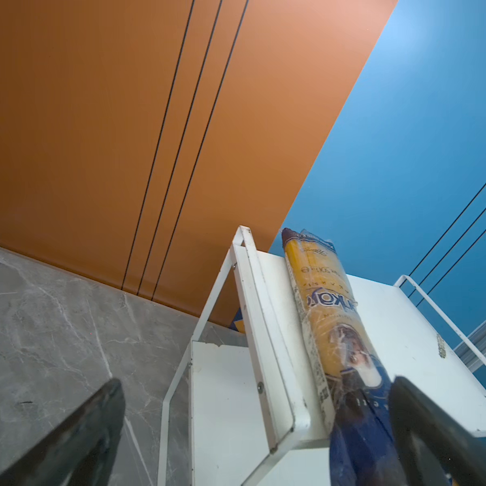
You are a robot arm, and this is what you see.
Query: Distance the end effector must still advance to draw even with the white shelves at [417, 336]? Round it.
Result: Roughly 20cm.
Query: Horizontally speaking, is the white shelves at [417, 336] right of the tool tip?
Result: yes
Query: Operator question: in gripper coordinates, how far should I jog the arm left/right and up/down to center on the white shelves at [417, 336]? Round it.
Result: Right 20cm / down 17cm.
